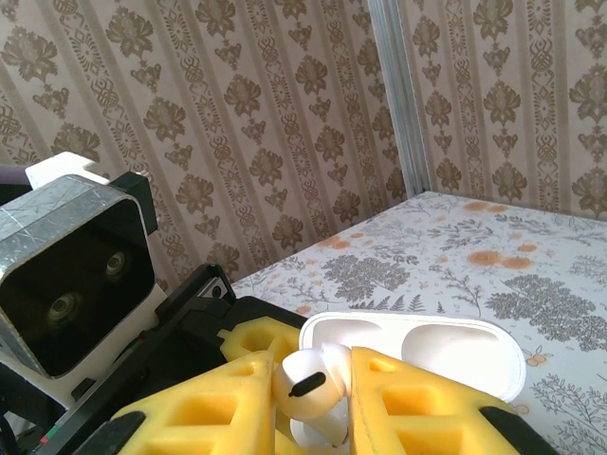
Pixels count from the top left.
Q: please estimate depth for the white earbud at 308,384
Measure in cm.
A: It's about 8.1 cm away.
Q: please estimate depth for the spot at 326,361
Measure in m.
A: It's roughly 0.085 m from the lens.
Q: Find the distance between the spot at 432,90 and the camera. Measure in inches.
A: Approximately 28.5 in.
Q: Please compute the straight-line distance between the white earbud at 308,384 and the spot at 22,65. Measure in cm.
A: About 66.0 cm apart.
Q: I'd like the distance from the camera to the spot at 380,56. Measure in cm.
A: Roughly 75.3 cm from the viewpoint.
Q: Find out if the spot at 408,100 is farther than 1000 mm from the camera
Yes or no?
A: No
